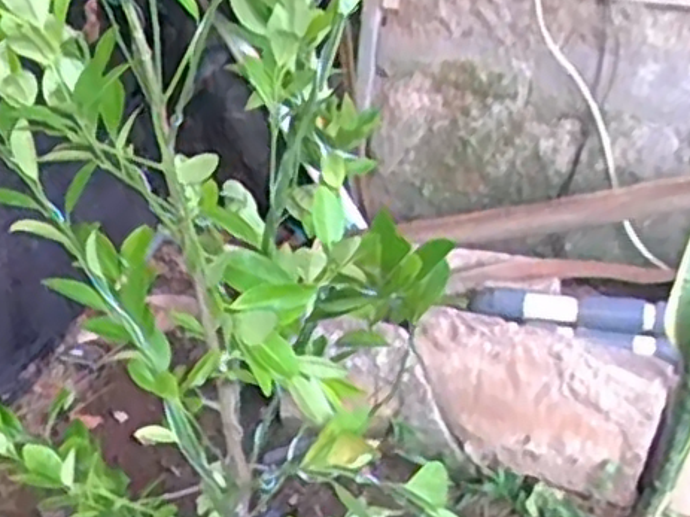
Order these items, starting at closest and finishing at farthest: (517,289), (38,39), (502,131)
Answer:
(38,39) < (517,289) < (502,131)

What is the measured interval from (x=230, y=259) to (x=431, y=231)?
113.1 cm

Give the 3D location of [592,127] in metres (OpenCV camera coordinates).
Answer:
(0.468, -0.249, 1.748)

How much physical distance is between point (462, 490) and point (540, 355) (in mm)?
250

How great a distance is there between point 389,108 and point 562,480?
0.930 meters

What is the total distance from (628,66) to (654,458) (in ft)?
2.692

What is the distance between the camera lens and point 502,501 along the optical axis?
1.339m

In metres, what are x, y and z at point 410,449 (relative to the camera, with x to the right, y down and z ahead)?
(0.098, 0.289, 1.351)

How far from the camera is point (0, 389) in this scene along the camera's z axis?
1.478 m

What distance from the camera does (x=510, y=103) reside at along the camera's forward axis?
6.093ft

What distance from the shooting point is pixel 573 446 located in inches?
50.97

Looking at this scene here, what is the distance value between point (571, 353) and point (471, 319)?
15.2 centimetres

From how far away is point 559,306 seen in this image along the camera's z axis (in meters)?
1.479

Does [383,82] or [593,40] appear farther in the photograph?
[383,82]

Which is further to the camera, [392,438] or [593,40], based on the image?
[593,40]

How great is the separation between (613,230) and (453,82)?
489 mm

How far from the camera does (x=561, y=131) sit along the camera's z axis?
1.803 m

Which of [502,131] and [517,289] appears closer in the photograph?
[517,289]

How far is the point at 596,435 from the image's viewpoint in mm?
1280

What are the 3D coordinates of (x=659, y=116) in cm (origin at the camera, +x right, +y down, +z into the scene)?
(58.6, -26.5, 173.6)

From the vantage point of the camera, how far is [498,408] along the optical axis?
134.0cm

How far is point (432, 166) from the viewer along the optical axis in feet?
6.172

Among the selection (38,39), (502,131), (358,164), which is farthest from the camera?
(502,131)
